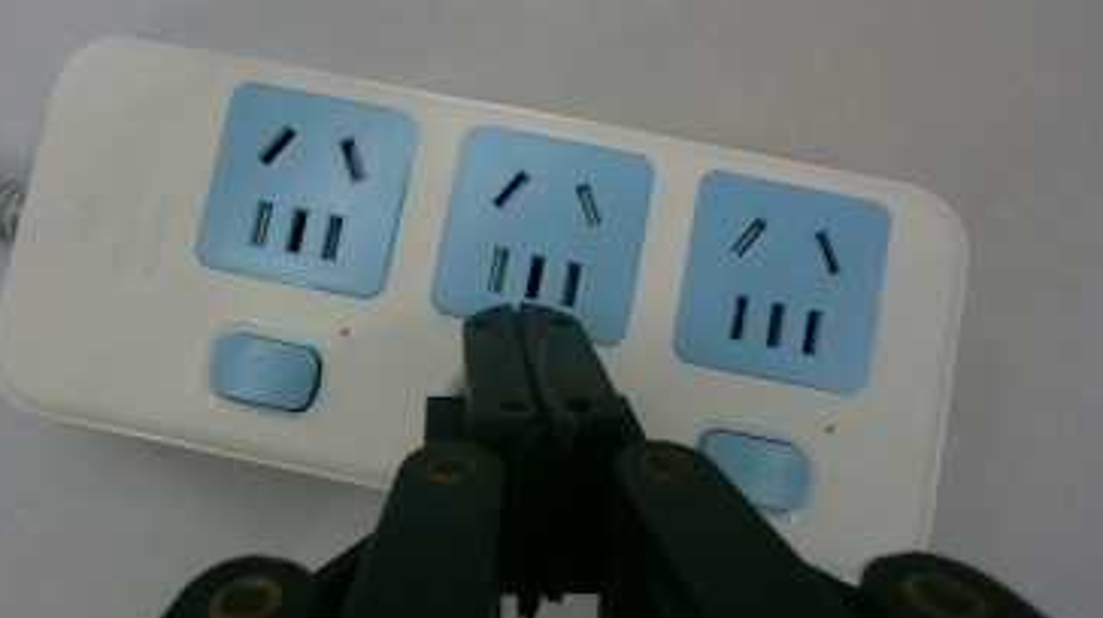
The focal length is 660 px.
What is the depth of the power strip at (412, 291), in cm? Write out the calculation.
True span: about 16.7 cm
Endpoints: (22, 217), (948, 393)
Span in pixels = sqrt((948 - 22)^2 + (393 - 217)^2) = 943 px
Depth = focal length * true span / span in pixels = 660 * 16.7 / 943 = 11.7 cm
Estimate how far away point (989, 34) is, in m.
0.147
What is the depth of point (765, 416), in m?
0.112
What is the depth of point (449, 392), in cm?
11.3
